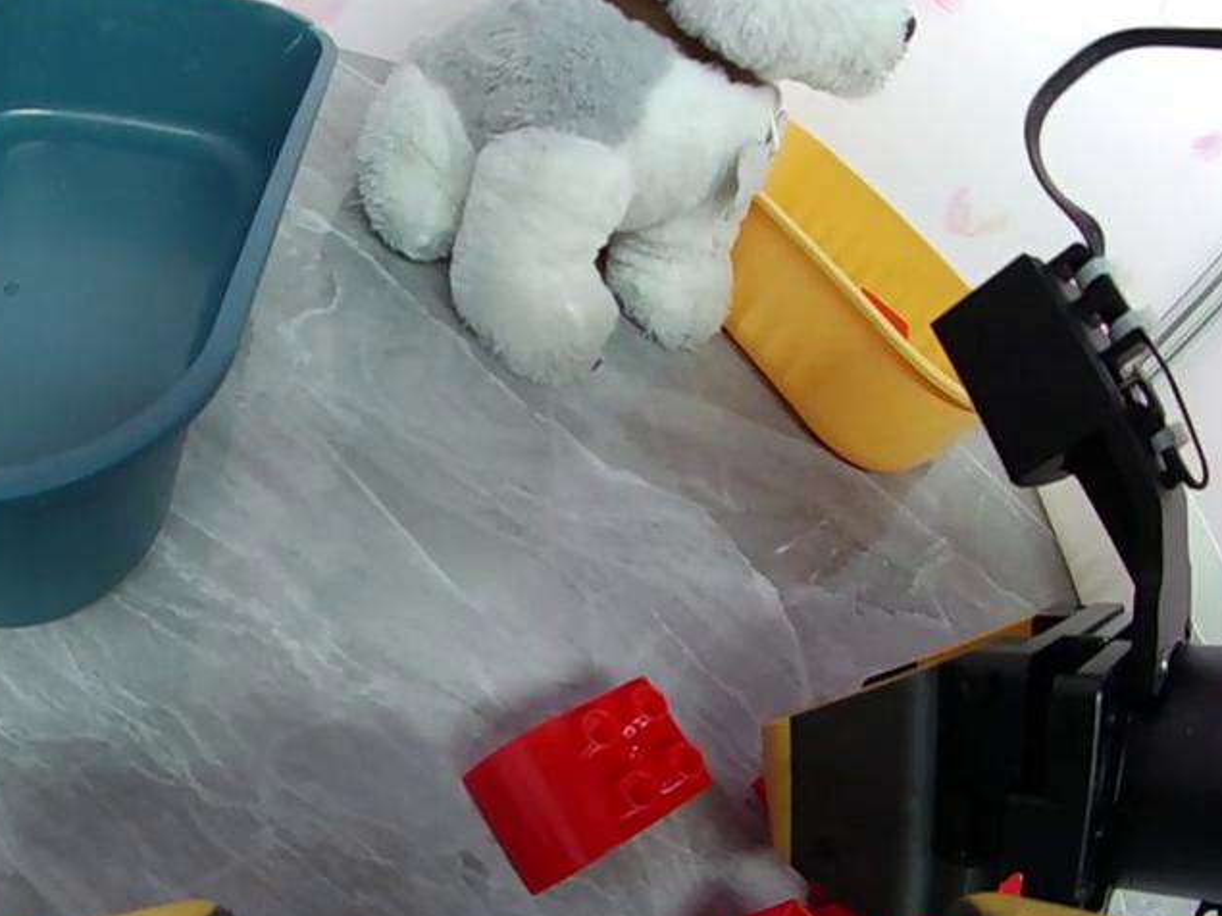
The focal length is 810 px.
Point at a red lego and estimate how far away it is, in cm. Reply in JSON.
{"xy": [580, 784], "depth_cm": 16.9}
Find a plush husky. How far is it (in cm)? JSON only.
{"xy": [574, 147], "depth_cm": 22.4}
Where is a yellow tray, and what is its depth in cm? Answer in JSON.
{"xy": [878, 395], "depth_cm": 30.2}
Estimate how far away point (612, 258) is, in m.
0.32
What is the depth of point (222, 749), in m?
0.15
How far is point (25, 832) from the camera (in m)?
0.12
